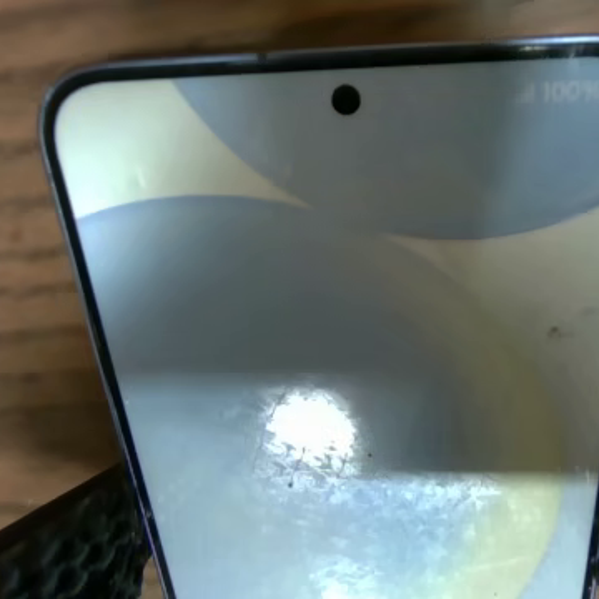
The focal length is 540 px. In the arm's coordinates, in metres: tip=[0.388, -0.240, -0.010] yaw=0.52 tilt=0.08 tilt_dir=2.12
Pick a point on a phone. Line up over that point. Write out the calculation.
Phone: pixel (358, 215)
Going straight down, the gripper lands at: (370, 491)
Error right in the picture: about -0.002 m
Error up in the picture: about 0.052 m
Picture right, in the arm's axes = (cos(yaw), sin(yaw)) = (cos(0.52), sin(0.52)) = (0.868, 0.497)
Picture up, in the arm's axes = (-sin(yaw), cos(yaw)) = (-0.497, 0.868)
Move = error right * picture right + error up * picture up = -0.002 * (0.868, 0.497) + 0.052 * (-0.497, 0.868) = (-0.028, 0.044) m
Goal = tip + move = (0.388, -0.240) + (-0.028, 0.044) = (0.360, -0.196) m
Length of the move = sqrt((-0.028)^2 + 0.044^2) = 0.052 m
Lined up before moving (within 0.02 m)? 0.052 >= 0.02, so no
